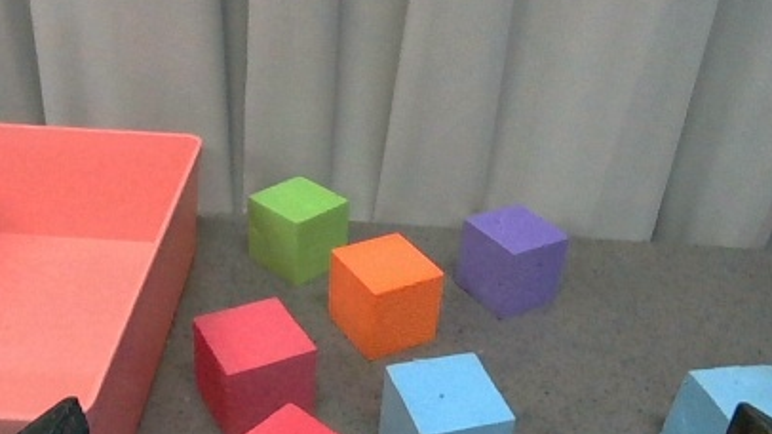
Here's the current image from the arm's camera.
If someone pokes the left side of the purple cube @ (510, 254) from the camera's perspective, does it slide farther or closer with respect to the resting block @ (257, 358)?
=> farther
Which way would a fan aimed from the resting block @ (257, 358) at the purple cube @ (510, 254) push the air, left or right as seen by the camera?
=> right
